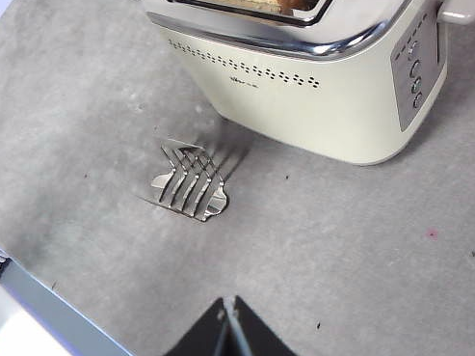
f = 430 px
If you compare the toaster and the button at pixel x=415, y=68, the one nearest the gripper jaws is the toaster.
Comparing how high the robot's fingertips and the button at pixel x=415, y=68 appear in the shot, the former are lower.
